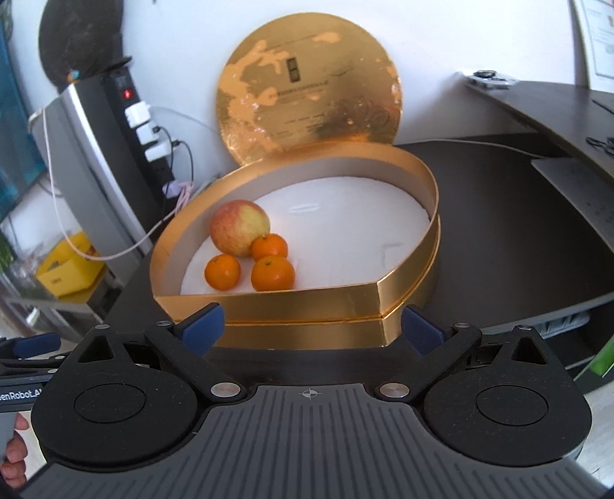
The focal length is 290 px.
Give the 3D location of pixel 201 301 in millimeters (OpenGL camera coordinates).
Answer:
(-106, -55, -249)

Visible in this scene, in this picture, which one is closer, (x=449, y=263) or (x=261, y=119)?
(x=449, y=263)

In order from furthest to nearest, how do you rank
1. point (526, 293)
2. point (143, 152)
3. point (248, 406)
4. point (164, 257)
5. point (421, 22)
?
point (143, 152) → point (421, 22) → point (164, 257) → point (526, 293) → point (248, 406)

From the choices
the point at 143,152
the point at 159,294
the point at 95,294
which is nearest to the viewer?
the point at 159,294

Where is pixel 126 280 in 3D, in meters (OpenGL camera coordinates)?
(-0.543, -0.107, -0.689)

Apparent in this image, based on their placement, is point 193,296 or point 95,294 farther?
point 95,294

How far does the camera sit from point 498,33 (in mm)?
387

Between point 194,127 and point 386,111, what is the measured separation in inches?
18.18

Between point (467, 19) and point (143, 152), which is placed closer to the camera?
point (467, 19)

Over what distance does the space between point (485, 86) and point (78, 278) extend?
1121 millimetres

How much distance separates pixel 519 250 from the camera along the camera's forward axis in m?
0.281

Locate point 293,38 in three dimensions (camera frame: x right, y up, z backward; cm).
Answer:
(-4.0, 37.9, -43.2)

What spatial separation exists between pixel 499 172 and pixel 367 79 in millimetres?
284

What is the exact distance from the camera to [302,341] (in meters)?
0.261

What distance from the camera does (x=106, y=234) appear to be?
575 millimetres

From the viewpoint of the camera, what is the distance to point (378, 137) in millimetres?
482

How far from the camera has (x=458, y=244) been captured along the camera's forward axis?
31.9cm

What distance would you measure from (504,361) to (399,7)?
622 millimetres

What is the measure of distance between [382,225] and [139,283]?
1.399 feet

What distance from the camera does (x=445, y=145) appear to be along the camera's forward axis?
544 mm

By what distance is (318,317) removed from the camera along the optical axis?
23.6 centimetres

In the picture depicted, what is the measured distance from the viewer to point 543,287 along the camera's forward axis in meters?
0.232

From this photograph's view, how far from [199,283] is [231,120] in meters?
0.345
